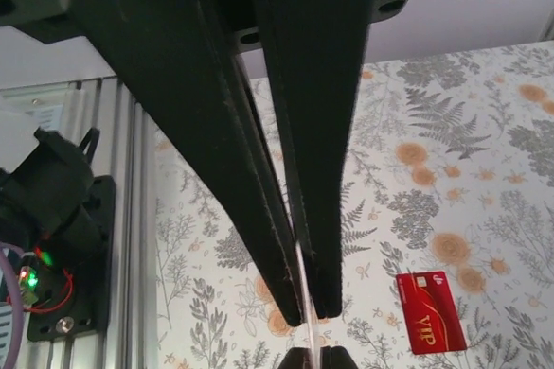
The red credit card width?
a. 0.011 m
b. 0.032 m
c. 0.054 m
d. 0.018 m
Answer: c
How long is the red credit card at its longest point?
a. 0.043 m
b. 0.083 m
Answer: b
